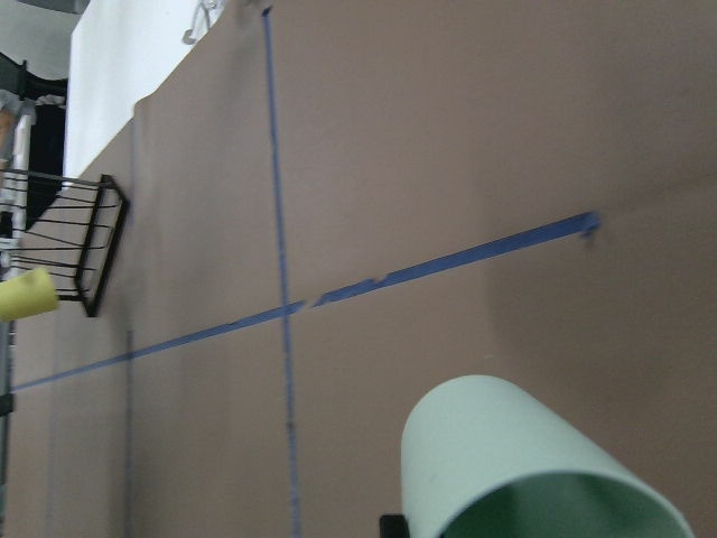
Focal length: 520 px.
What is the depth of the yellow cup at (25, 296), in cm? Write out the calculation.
True span ≈ 6.3 cm
Endpoints: (20, 276), (30, 315)
Apparent span = sqrt((30 - 20)^2 + (315 - 276)^2) = 40 px
Depth = focal length * true span / apparent span = 520 * 6.3 / 40 = 81.9 cm
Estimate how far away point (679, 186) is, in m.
0.271
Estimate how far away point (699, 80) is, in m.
0.268
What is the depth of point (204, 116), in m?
0.675
